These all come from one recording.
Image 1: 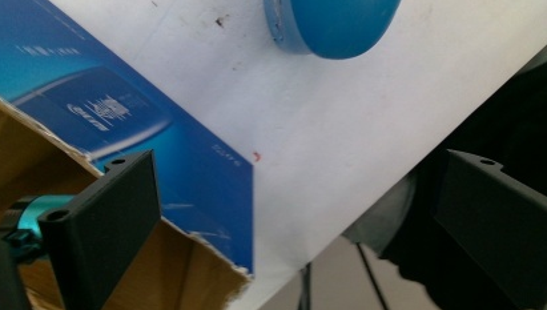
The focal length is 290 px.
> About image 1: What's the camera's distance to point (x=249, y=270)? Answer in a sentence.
The z-distance from the camera to point (x=249, y=270) is 162 mm.
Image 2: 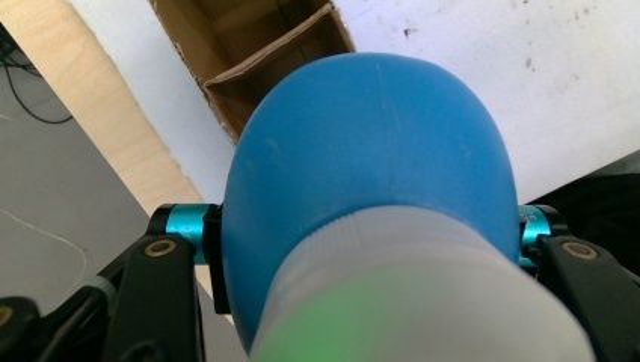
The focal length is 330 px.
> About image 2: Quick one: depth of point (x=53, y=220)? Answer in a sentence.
The range from the camera to point (x=53, y=220) is 1163 mm.
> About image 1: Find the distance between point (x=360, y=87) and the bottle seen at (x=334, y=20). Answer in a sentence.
The segment joining point (x=360, y=87) and the bottle seen at (x=334, y=20) has a length of 181 mm.
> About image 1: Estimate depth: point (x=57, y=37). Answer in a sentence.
The z-distance from the camera to point (x=57, y=37) is 198 mm.
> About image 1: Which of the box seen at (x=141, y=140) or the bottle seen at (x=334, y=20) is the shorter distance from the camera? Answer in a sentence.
Comparing the box seen at (x=141, y=140) and the bottle seen at (x=334, y=20), the smaller distance from the camera belongs to the bottle.
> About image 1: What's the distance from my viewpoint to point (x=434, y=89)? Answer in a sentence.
Relative to the camera, point (x=434, y=89) sits at a depth of 301 mm.
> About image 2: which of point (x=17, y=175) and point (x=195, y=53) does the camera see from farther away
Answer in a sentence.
Measured from the camera, the farther of point (x=17, y=175) and point (x=195, y=53) is point (x=17, y=175).
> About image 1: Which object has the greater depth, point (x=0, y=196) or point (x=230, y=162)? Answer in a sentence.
Seen from the camera, of point (x=0, y=196) and point (x=230, y=162) the further one is point (x=230, y=162).
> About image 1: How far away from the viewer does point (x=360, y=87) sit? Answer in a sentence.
The depth at point (x=360, y=87) is 293 mm.
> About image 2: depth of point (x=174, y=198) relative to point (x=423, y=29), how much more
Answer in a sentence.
Compared with point (x=423, y=29), point (x=174, y=198) is farther from the lens by 62 mm.
